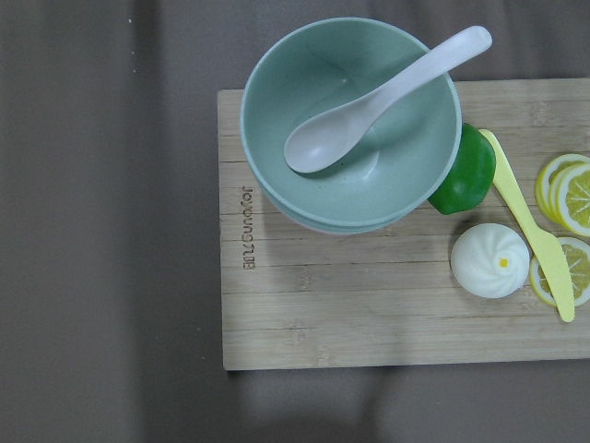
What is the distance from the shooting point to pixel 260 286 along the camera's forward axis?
0.358 metres

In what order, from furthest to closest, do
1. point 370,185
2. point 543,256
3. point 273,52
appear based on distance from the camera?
point 543,256 > point 370,185 > point 273,52

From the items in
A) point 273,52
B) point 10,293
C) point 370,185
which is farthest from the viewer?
point 10,293

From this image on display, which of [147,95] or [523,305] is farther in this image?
[147,95]

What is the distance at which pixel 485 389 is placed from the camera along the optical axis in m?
0.368

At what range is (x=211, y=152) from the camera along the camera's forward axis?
1.246ft

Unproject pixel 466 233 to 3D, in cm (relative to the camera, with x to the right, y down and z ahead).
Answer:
(13.6, 1.0, 34.2)

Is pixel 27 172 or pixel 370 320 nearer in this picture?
pixel 370 320

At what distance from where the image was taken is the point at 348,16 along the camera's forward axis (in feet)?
1.263

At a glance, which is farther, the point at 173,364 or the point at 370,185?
the point at 173,364

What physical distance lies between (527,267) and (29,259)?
417 millimetres

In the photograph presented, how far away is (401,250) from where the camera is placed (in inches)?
14.14

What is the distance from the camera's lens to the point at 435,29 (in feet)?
1.258

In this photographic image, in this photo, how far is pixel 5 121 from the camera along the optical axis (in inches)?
15.05

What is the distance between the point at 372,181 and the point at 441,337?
0.153 metres

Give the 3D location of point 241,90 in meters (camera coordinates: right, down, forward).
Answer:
(-0.046, -0.111, 0.366)

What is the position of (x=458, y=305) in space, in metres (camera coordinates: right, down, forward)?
(0.136, 0.072, 0.357)

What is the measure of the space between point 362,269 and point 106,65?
0.955ft

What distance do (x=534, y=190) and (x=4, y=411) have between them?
19.51 inches

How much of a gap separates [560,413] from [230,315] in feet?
0.975

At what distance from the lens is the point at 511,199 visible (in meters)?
0.353

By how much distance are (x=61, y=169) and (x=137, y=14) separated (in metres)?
0.156

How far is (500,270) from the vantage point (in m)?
0.322
